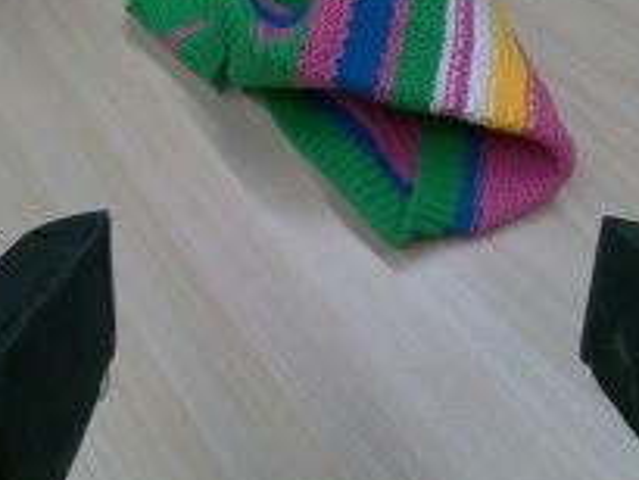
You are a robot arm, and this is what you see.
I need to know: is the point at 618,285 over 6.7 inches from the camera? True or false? false
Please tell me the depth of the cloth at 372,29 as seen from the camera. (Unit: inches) 8.9
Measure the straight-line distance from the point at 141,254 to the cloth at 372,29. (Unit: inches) 4.4
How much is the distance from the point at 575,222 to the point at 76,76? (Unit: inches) 8.2
